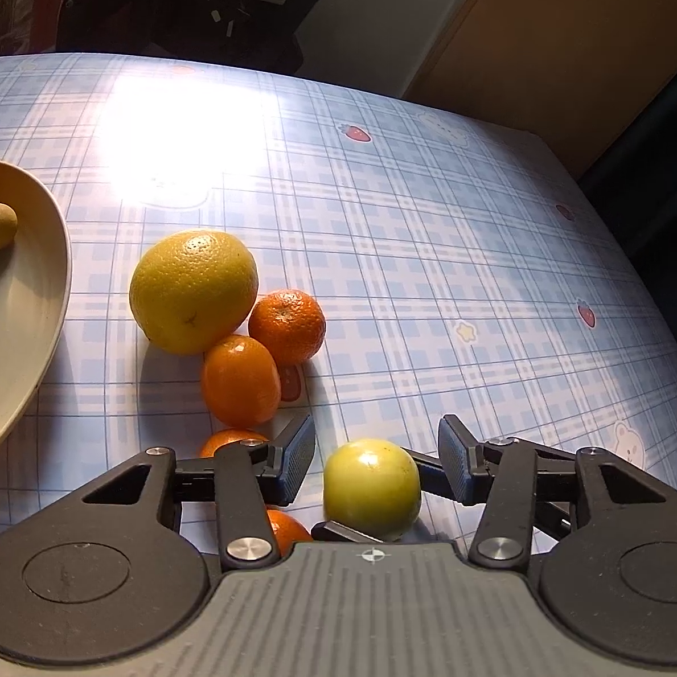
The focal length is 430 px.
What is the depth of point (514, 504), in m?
0.073
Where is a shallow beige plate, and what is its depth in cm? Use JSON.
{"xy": [17, 300], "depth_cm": 15.0}
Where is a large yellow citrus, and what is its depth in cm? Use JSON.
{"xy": [194, 284], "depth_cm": 15.2}
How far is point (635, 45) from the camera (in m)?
0.422
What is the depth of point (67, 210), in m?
0.190
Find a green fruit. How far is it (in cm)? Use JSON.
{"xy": [371, 483], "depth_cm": 13.6}
